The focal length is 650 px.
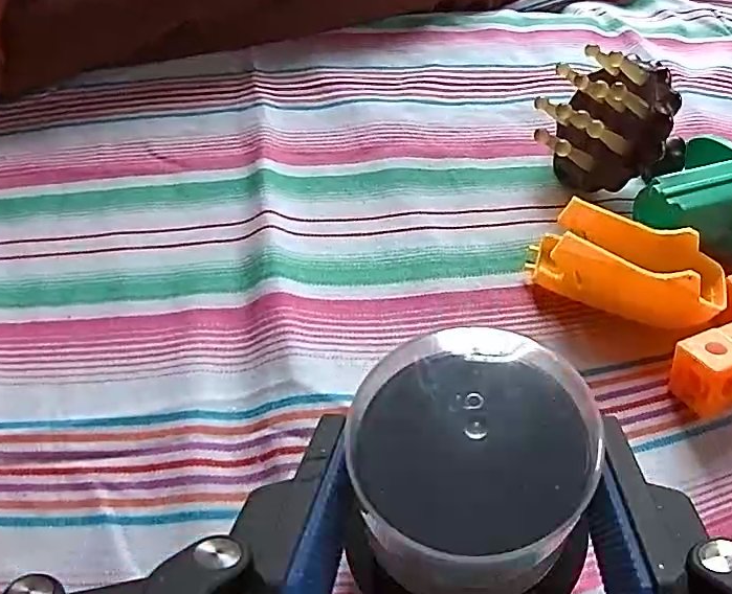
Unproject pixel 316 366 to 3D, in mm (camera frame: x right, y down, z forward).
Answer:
(-15, 21, 195)

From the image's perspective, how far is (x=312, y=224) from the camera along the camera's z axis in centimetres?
23.6

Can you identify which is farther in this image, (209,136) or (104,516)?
(209,136)

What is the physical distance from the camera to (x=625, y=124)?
0.230m

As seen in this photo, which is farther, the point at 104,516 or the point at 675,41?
the point at 675,41

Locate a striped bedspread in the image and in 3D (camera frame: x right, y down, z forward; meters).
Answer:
(73,264), at (-0.106, -0.011, 0.216)

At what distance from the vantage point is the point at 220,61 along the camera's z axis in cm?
30.2

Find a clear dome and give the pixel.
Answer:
[471, 453]

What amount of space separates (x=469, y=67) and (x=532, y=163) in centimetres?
7.6

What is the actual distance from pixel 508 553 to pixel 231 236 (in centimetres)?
17.0

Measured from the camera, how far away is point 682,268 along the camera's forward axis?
0.211 metres

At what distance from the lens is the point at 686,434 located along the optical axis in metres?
0.187

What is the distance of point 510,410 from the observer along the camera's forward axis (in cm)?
10.1

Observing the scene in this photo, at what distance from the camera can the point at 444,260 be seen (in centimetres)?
22.9

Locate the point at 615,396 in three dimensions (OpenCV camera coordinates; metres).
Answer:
(0.080, 0.033, 0.196)

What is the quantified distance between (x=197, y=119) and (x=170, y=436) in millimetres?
152

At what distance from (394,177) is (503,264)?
0.059m

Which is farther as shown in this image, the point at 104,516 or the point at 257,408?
the point at 257,408

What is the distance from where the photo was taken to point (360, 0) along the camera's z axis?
320 millimetres
